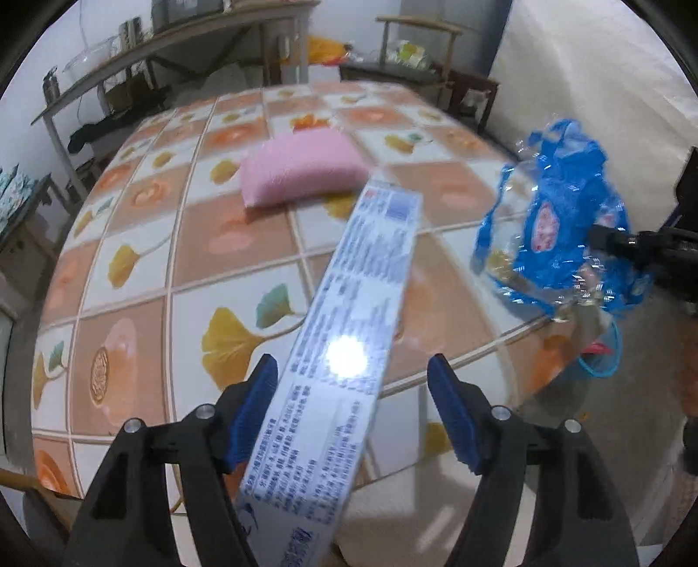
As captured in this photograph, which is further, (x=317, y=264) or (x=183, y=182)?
(x=183, y=182)

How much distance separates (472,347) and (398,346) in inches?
1.77

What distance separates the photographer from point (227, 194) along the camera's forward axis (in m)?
0.21

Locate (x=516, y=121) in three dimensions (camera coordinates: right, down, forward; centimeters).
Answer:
(99.3, -103.3, 112.5)

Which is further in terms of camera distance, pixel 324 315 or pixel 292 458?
pixel 324 315

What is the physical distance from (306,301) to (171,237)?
0.432 feet

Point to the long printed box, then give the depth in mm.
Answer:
(350, 332), 119 mm

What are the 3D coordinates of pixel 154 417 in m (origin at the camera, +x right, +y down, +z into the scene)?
(-0.109, 0.069, 0.109)

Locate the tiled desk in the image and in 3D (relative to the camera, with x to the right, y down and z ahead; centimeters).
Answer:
(144, 270), at (-15.8, -1.8, 16.2)

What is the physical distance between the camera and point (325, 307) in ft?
0.42

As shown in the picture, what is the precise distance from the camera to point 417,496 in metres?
0.10

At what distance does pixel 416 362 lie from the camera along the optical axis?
5.43 inches

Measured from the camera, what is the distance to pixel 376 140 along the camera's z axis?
0.897ft

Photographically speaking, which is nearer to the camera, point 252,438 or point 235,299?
point 252,438

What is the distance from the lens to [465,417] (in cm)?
8.0

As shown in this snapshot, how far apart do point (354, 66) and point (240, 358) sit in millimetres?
1239

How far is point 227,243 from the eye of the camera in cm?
17.8

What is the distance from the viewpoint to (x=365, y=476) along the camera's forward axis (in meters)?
0.11

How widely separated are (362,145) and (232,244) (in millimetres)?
184
